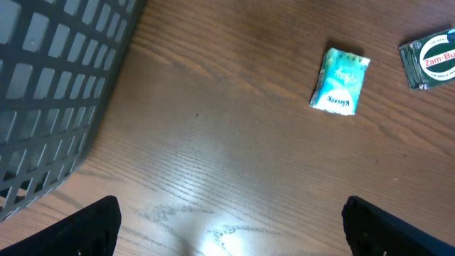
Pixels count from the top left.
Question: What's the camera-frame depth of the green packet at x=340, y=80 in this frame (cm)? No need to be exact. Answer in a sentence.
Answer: The estimated depth of the green packet at x=340, y=80 from the camera is 28 cm.

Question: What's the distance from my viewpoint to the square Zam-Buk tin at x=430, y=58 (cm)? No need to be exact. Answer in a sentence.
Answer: The distance between the lens and the square Zam-Buk tin at x=430, y=58 is 29 cm.

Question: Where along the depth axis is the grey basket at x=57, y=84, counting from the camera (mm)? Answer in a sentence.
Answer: The depth of the grey basket at x=57, y=84 is 197 mm.

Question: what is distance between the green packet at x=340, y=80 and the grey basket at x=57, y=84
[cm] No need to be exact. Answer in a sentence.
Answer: As the crow flies, the green packet at x=340, y=80 to the grey basket at x=57, y=84 is 30 cm.

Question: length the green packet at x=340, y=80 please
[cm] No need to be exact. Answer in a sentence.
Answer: The actual length of the green packet at x=340, y=80 is close to 8 cm.

